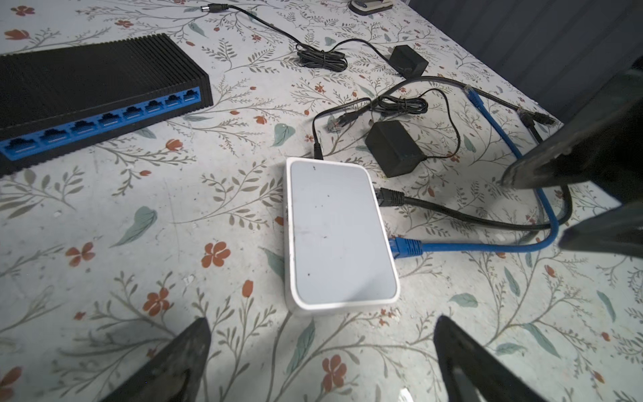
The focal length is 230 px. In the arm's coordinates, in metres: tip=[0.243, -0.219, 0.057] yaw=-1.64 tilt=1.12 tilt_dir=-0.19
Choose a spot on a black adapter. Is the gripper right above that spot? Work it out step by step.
Black adapter: pixel (394, 148)
Spot straight below the gripper: (299, 345)
Error right in the image ≈ 0.077 m
Error up in the image ≈ 0.149 m
Image right, in the arm's axes = (cos(yaw), sin(yaw)) = (cos(-1.64), sin(-1.64)) = (-0.069, -0.998)
Image up, in the arm's axes = (-sin(yaw), cos(yaw)) = (0.998, -0.069)
Move = error right * image right + error up * image up = 0.077 * (-0.069, -0.998) + 0.149 * (0.998, -0.069) = (0.143, -0.087) m
New position = tip + move = (0.243, -0.219) + (0.143, -0.087) = (0.386, -0.306) m
Length of the move = sqrt(0.143^2 + (-0.087)^2) = 0.167 m
Lined up (within 0.02 m)? 0.167 >= 0.02, so no
